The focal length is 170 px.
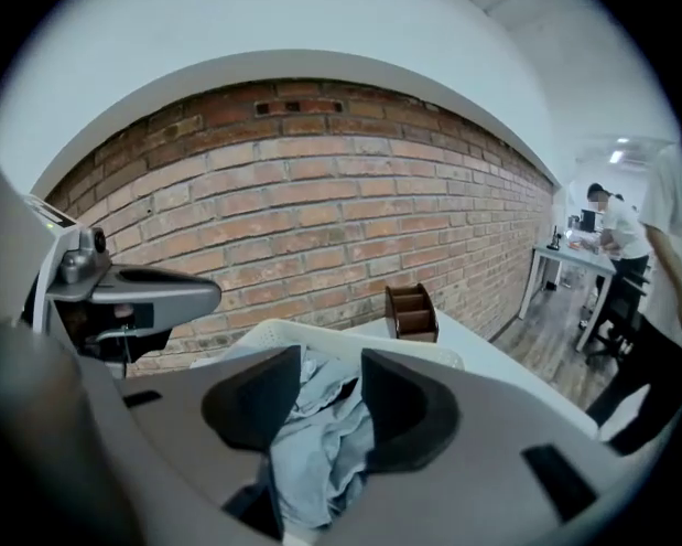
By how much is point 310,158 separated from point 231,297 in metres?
0.405

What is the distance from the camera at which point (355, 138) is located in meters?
0.367

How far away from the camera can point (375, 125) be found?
0.369m

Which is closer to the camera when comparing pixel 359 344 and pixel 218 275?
pixel 359 344

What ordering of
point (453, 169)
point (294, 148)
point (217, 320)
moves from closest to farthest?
point (294, 148), point (217, 320), point (453, 169)

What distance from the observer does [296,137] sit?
0.326m

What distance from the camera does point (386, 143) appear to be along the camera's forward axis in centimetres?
39.5

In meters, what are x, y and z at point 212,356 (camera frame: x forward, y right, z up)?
(0.409, -0.399, -0.265)

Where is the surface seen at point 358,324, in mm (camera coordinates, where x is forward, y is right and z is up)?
(524, 57, -167)

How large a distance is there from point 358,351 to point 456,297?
66.1cm

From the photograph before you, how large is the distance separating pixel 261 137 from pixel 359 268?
426 millimetres

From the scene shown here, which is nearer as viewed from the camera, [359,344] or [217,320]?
[359,344]

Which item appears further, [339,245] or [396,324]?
[339,245]

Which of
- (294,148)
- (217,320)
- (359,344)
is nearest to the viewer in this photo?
(359,344)

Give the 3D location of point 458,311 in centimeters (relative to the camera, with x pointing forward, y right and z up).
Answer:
(73.3, 59.1, -19.5)

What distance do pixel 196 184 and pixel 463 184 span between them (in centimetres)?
86.1

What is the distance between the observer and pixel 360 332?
0.485 metres

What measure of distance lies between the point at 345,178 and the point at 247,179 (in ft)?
0.788

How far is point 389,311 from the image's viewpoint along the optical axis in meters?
0.437

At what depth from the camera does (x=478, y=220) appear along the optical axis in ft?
1.991

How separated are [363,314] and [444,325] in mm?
250

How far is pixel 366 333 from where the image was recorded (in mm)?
476

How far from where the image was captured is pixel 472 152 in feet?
1.639
